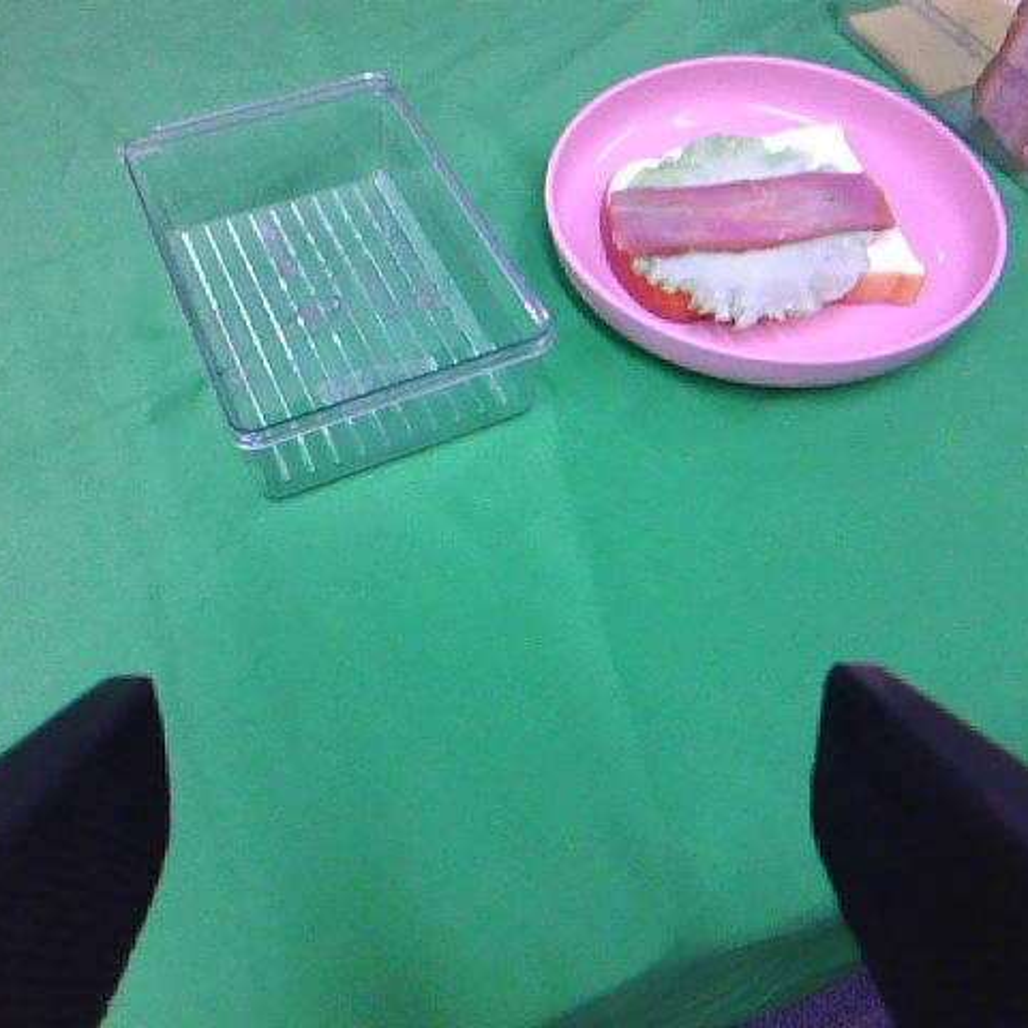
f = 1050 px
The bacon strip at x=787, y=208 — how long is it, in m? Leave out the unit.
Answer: 0.126
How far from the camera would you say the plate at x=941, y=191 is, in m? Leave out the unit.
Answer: 0.516
